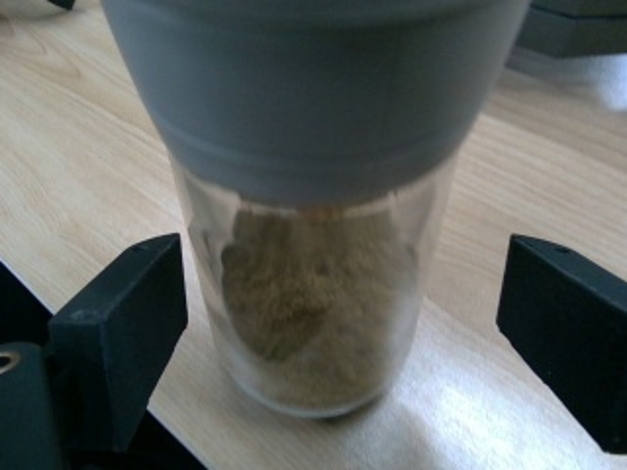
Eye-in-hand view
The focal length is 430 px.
Which object lies further away from the lens, the surface at (196, 286) or the surface at (547, 67)?
A) the surface at (547, 67)
B) the surface at (196, 286)
Answer: A) the surface at (547, 67)
Which object lies further away from the lens, the surface at (465, 427) or the surface at (602, 296)?
A) the surface at (465, 427)
B) the surface at (602, 296)
Answer: A) the surface at (465, 427)
Which object lies further away from the lens, the surface at (116, 302) or the surface at (238, 367)?
A) the surface at (238, 367)
B) the surface at (116, 302)
Answer: A) the surface at (238, 367)
Range to the surface at (582, 32)?
A) 20.0 centimetres
B) 13.4 centimetres
Answer: A) 20.0 centimetres
How much distance lies between the surface at (116, 302) and the surface at (465, 427), point to point?
A) 20.3 centimetres
B) 11.1 centimetres
Answer: B) 11.1 centimetres
